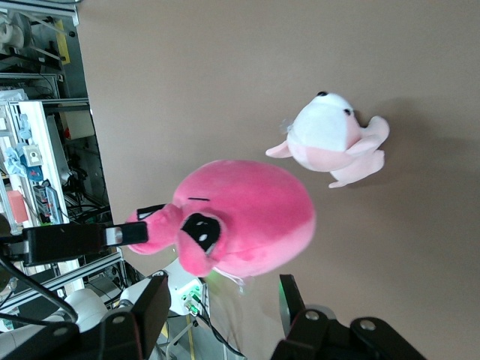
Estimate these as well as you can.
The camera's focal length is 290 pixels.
gripper translation to the pink toy near (327, 140): right by 5.0 inches / up by 3.4 inches / forward by 9.3 inches
